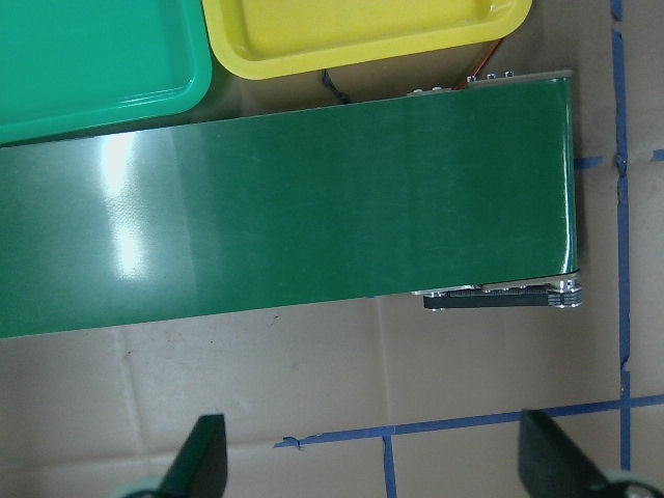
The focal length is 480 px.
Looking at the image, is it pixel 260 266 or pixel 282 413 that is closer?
pixel 260 266

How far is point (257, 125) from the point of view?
0.359m

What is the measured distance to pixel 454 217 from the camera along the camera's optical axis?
1.221 feet

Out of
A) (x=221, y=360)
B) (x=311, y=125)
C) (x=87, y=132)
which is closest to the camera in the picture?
(x=311, y=125)

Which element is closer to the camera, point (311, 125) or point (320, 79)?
point (311, 125)

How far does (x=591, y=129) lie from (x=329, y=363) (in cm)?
32.5

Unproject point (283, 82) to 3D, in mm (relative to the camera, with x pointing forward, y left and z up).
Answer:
(422, 48, 144)

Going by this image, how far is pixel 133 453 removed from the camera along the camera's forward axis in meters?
0.482

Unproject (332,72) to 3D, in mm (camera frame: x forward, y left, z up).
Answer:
(421, 5, 152)

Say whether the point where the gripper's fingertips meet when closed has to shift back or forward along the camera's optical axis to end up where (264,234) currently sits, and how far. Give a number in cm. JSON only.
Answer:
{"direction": "forward", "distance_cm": 21.3}

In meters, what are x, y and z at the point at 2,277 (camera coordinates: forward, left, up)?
(0.376, 0.265, -0.025)

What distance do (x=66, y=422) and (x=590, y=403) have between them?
0.522m

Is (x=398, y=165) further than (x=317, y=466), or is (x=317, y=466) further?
(x=317, y=466)

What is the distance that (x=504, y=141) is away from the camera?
36.3 centimetres

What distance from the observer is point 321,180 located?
366 mm

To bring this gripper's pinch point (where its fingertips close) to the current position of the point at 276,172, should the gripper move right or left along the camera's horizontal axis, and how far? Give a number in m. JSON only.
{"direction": "left", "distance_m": 0.058}

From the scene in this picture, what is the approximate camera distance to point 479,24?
391 millimetres

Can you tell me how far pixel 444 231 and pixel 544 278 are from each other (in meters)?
0.089

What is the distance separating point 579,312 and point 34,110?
534 millimetres

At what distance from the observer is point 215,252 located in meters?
0.374

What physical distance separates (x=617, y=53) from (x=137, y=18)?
42.0cm

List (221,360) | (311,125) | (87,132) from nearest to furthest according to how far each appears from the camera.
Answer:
1. (311,125)
2. (87,132)
3. (221,360)

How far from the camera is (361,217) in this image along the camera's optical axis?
371mm

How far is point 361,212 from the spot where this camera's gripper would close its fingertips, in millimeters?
228

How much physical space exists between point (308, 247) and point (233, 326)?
0.138 metres

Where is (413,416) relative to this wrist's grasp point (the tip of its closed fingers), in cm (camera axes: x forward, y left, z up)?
(31.7, -6.4, -11.0)

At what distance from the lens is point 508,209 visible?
37.2cm
